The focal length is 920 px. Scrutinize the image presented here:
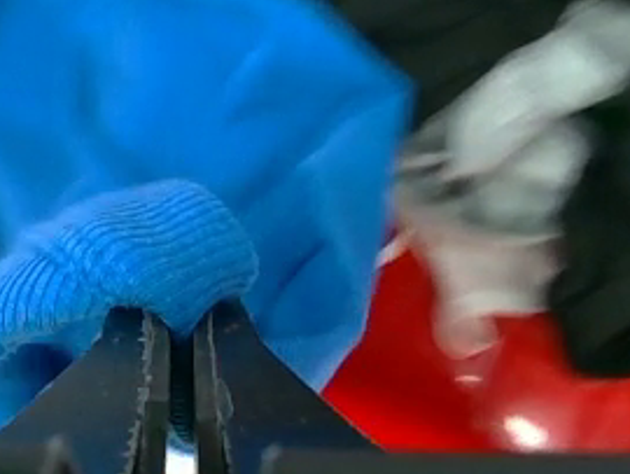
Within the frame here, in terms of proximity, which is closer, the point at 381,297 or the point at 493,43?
the point at 493,43

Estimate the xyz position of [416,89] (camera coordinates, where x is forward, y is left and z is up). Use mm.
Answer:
(291, -31, 46)

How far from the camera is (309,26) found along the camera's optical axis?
28.4cm

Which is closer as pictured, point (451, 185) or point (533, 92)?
point (533, 92)

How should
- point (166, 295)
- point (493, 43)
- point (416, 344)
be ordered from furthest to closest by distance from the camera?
point (416, 344) > point (493, 43) > point (166, 295)

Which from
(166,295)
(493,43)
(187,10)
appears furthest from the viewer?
(187,10)

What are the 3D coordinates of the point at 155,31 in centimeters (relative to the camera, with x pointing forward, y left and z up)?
(31.6, 5.7, 7.3)

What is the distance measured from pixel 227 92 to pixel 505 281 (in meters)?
0.126

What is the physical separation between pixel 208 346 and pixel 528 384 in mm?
261

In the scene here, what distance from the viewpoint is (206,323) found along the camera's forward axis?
0.384 ft

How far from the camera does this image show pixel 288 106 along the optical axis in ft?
0.942

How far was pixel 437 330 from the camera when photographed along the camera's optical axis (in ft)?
1.172

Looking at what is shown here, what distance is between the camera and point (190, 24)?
0.310 metres

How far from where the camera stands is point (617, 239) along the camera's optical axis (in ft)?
1.010

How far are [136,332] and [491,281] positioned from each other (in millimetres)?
251

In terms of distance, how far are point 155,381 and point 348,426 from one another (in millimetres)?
22

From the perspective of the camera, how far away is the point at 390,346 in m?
0.358

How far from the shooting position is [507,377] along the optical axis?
351 mm

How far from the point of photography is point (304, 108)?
0.285 metres

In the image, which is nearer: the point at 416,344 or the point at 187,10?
the point at 187,10

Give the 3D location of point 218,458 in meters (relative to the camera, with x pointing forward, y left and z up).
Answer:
(0.078, 0.008, -0.019)

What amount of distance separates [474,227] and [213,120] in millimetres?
98

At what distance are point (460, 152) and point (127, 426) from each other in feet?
0.765
